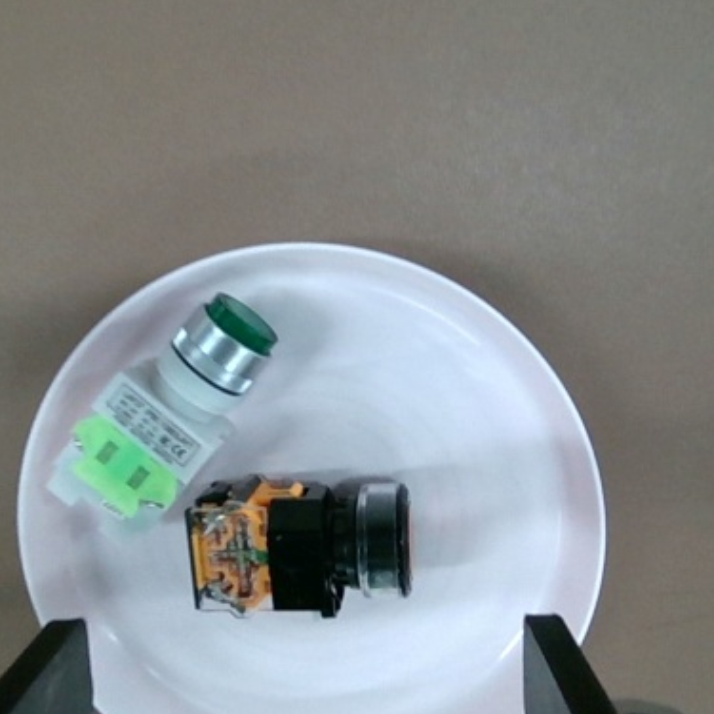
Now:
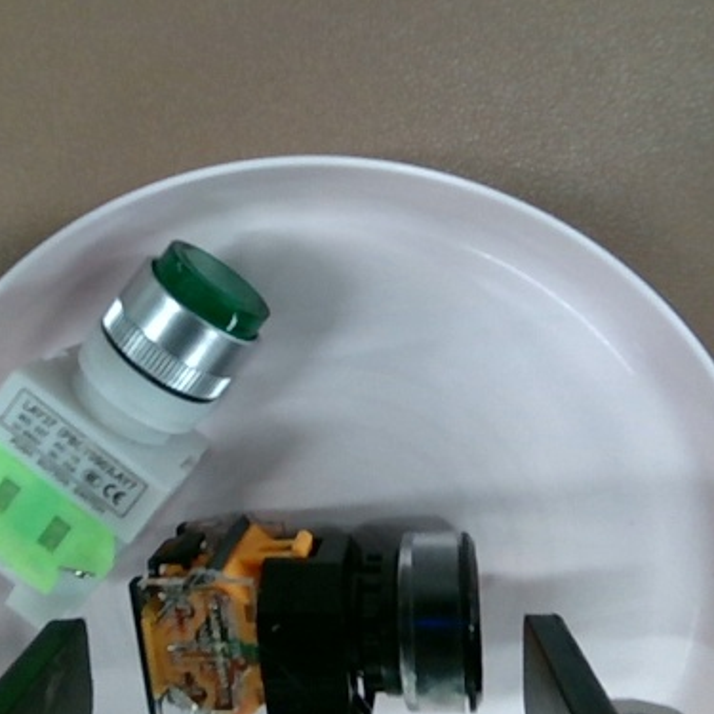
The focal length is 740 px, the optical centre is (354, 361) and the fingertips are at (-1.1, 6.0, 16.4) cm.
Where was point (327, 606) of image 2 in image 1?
[312, 526]
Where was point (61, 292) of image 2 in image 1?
[144, 324]
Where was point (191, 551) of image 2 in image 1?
[221, 496]
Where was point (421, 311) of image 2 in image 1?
[377, 340]
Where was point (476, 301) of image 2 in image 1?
[414, 335]
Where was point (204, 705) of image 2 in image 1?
[231, 593]
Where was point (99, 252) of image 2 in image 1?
[169, 299]
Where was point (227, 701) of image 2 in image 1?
[246, 590]
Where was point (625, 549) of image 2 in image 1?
[509, 498]
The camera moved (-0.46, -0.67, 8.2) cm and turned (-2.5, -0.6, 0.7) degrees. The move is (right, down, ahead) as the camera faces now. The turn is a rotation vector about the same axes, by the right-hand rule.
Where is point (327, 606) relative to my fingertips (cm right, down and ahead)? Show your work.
In image 1: (312, 526)
Lens distortion: small
Corrected for the turn = (312, 526) rotated by (2.5, 0.6, -0.7) degrees = (322, 493)
Shift in y = 493 − 606 = -113 px
Pixels from centre = 493 − 361 = 132 px
Depth = (focal length × move down − pixels from centre × move ahead) / shift = (740 × (-0.67) − 132 × 8.2) / (-113) = (-495.8 − 1082.4) / (-113) = -1578.2 / (-113) = 14.0 cm
Right of the camera = (x − centre x) × depth / focal length = (327 − 354) × 14.0 / 740 = -0.5 cm
Down from the camera = (y − centre y) × depth / focal length = (606 − 361) × 14.0 / 740 = 4.6 cm
From the fingertips = (right, down, depth) − fingertips = (-0.5, 4.6, 14.0) − (-1.1, 6.0, 16.4) = (0.6, -1.4, -2.4) cm
Would closing now pinch that exact spot? maybe
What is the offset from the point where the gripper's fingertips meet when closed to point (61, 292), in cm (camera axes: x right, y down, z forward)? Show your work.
In image 1: (144, 324)
Lens distortion: small
Corrected for the turn = (144, 324) rotated by (2.5, 0.6, -0.7) degrees = (151, 294)
Shift in x = 151 − 61 = 90 px
Pixels from centre = 151 − 354 = -203 px
Depth = (focal length × move right − pixels from centre × move ahead) / shift = (740 × (-0.46) − (-203) × 8.2) / 90 = (-340.4 − (-1664.6)) / 90 = 1324.2 / 90 = 14.7 cm
Right of the camera = (x − centre x) × depth / focal length = (61 − 354) × 14.7 / 740 = -5.8 cm
Down from the camera = (y − centre y) × depth / focal length = (292 − 361) × 14.7 / 740 = -1.4 cm
From the fingertips = (right, down, depth) − fingertips = (-5.8, -1.4, 14.7) − (-1.1, 6.0, 16.4) = (-4.7, -7.4, -1.7) cm
Would closing now pinch that exact spot? no
